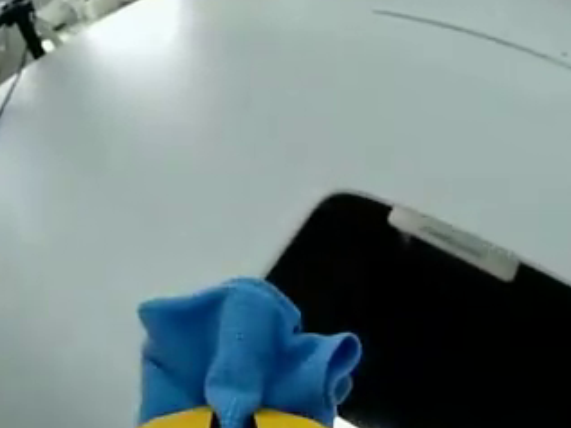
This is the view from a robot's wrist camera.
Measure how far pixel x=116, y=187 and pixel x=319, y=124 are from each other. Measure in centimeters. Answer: 13.8 centimeters
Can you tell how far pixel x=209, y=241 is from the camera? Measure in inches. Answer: 7.4 inches
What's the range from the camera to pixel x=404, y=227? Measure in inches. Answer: 7.0 inches
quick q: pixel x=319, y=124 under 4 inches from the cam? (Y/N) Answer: N
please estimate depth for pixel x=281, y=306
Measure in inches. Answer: 5.2 inches
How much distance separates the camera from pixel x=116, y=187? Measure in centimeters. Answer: 22.5 centimeters
